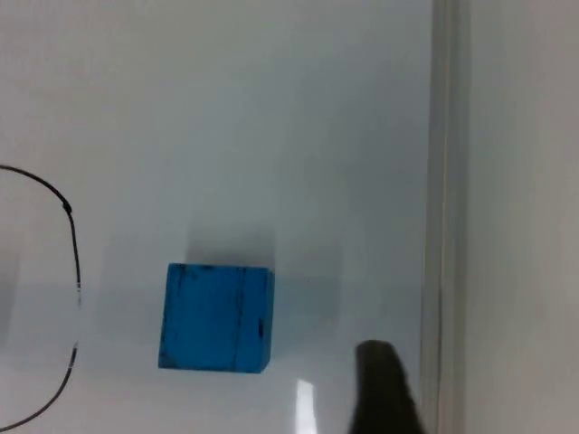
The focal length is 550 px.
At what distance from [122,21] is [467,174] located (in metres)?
0.224

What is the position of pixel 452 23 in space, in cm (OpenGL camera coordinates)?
(9.6, 12.2, -32.5)

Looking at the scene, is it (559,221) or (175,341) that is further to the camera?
(559,221)

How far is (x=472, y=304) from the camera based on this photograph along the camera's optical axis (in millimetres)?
303

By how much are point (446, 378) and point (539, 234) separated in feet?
0.310

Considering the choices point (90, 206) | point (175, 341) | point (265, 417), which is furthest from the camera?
point (90, 206)

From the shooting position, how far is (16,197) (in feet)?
1.065

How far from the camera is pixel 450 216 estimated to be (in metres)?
0.309

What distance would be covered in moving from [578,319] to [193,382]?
0.211 meters

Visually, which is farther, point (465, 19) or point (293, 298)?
point (465, 19)

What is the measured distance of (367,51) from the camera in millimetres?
324

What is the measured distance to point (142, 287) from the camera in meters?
0.312

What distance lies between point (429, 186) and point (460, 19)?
0.103 meters

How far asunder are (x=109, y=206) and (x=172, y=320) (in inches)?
3.89

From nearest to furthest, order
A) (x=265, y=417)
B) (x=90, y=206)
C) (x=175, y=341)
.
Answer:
(x=175, y=341) → (x=265, y=417) → (x=90, y=206)

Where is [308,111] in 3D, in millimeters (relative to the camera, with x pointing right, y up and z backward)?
(11, 71, -321)

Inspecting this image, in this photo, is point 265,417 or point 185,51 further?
point 185,51

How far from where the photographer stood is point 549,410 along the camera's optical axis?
29.3 centimetres

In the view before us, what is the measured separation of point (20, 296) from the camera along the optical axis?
1.035ft

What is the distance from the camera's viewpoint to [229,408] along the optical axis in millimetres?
299

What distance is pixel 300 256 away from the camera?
0.308m

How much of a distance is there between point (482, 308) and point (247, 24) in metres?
0.213

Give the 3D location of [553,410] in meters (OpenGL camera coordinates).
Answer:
(0.139, -0.093, -0.293)
